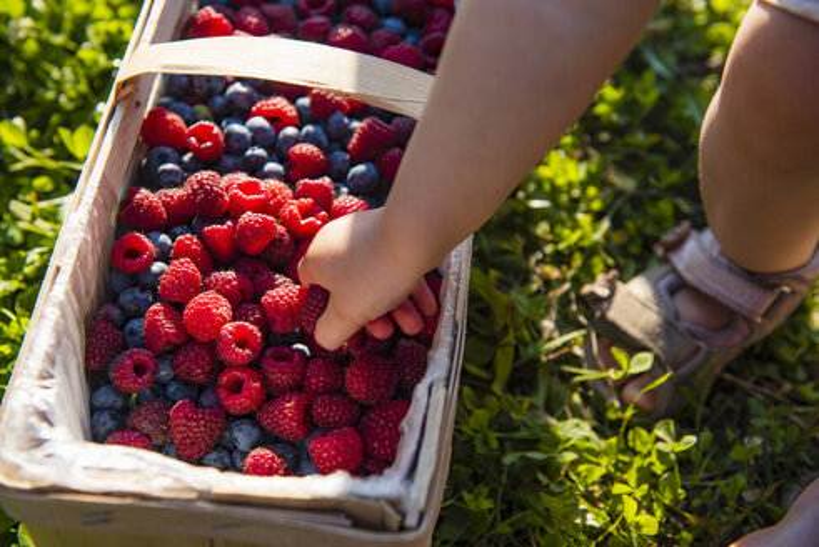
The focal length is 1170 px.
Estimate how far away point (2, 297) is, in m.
0.584
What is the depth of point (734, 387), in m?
0.628
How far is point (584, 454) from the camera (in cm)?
56.3
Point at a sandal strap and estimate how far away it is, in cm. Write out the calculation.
Location: (721, 277)
Edges: (676, 245), (769, 307)
Size in the image = √((769 - 676)² + (307 - 245)²) = 112 px
Actual size ≈ 5.8 cm
Depth = focal length · actual size / size in the image = 1170 · 5.8 / 112 = 60.6 cm
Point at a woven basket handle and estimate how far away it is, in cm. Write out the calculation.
Location: (287, 67)
Edges: (134, 50), (431, 84)
Size in the image = √((431 - 134)² + (84 - 50)²) = 299 px
Actual size ≈ 12.6 cm
Depth = focal length · actual size / size in the image = 1170 · 12.6 / 299 = 49.3 cm
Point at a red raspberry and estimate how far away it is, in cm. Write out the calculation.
Location: (195, 429)
Edges: (192, 459), (195, 406)
Size in the image = √((195 - 192)² + (459 - 406)²) = 53 px
Actual size ≈ 2.2 cm
Depth = focal length · actual size / size in the image = 1170 · 2.2 / 53 = 48.6 cm
